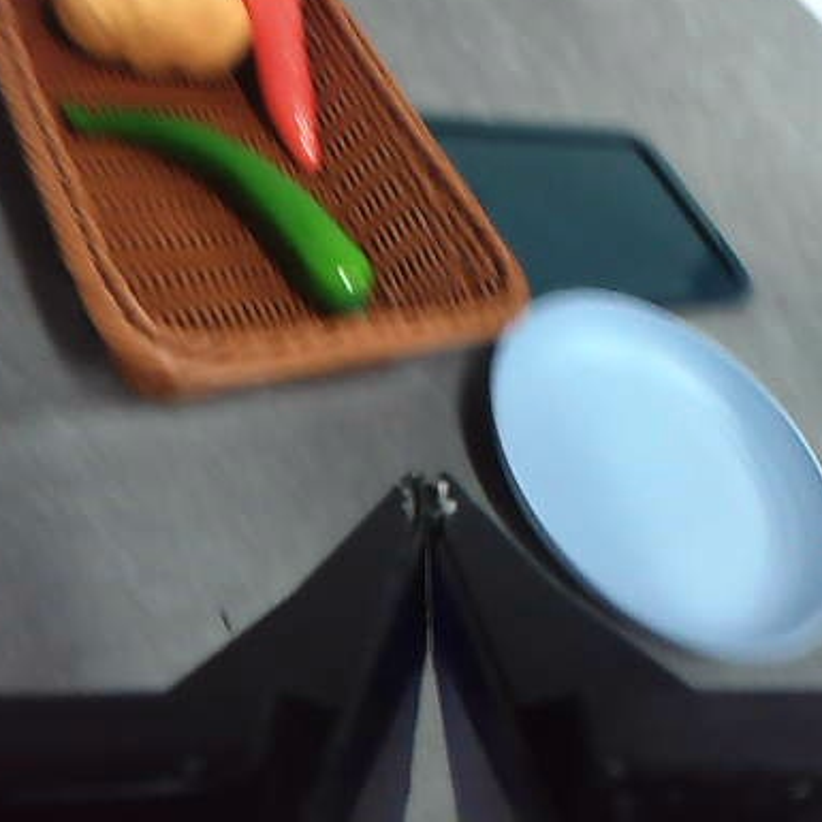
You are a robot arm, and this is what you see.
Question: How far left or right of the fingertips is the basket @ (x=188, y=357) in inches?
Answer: left by 3.1

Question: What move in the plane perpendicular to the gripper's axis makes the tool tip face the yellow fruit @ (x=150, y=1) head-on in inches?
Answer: left by 5.0, up by 1.9

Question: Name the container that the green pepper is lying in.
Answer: A brown woven basket

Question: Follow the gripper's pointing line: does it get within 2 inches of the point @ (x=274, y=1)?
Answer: nope

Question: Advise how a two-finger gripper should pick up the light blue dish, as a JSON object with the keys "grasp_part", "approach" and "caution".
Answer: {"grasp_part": "rim", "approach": "from above, with one finger inside the rim and one outside", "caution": "keep it level and avoid bumping the neighbouring objects"}

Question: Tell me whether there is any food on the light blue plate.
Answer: No, it's empty.

